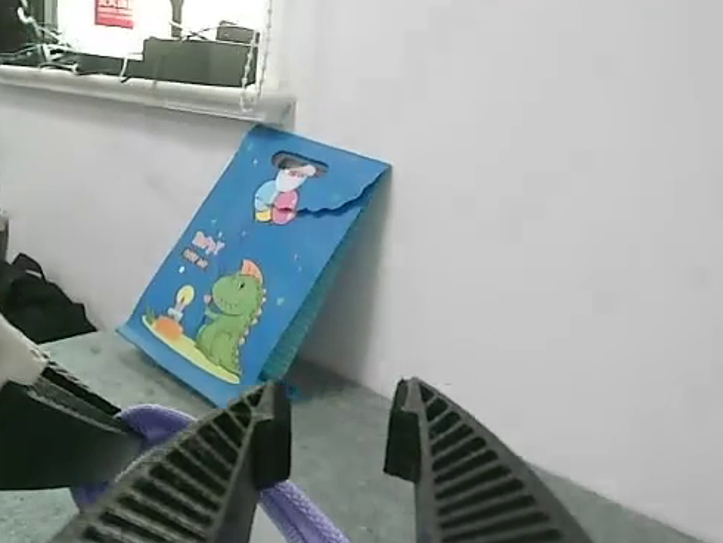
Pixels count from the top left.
- Does the point at (115, 304) lie farther from the camera than the blue bag at pixel (260, 267)?
(a) No
(b) Yes
- b
- The point at (502, 285) and the point at (118, 93): which one is nearer to the camera?
(a) the point at (502, 285)
(b) the point at (118, 93)
- a
- Depth order question: does the point at (55, 279) come after the point at (179, 71) going away from the camera?
(a) Yes
(b) No
- a
- Depth-wise, how much farther is the point at (222, 216) than the point at (222, 514)?
(a) 552 millimeters
(b) 927 millimeters
- a
